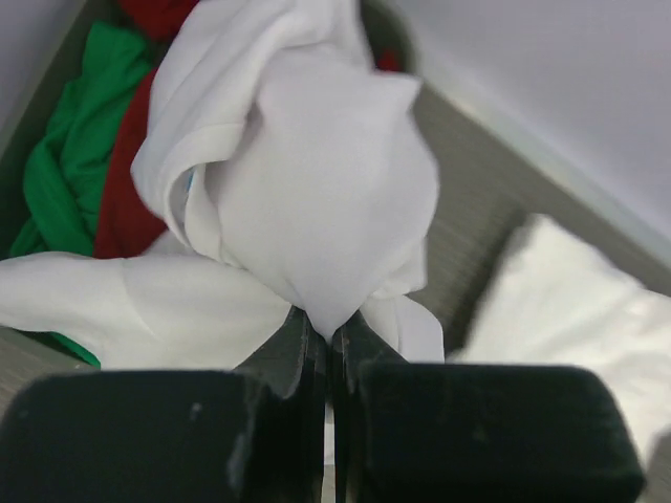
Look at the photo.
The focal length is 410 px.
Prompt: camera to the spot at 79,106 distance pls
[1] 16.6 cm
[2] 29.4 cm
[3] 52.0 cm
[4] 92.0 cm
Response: [2]

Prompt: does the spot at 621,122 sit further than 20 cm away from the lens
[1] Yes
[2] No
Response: [1]

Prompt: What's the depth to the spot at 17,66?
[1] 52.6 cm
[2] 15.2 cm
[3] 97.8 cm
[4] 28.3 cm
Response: [4]

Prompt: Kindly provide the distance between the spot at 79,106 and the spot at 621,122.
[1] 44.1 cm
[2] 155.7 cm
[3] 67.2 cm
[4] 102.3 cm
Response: [1]

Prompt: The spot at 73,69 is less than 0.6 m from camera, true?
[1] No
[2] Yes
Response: [2]

